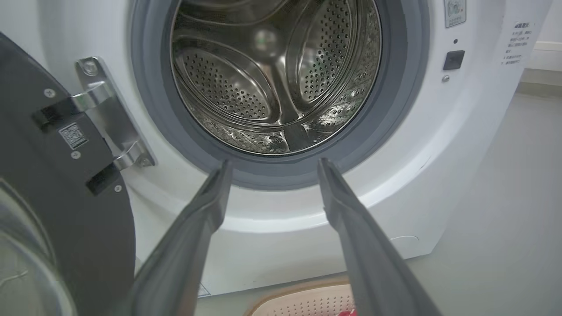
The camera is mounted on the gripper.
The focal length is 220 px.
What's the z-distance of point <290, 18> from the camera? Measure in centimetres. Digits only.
55.2
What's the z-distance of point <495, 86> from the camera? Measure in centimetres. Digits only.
27.1
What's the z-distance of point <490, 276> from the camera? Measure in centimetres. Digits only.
47.5
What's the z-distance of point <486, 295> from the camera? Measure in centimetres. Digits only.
44.8
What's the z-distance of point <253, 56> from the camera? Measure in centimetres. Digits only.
59.0
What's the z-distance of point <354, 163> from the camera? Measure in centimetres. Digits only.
34.6
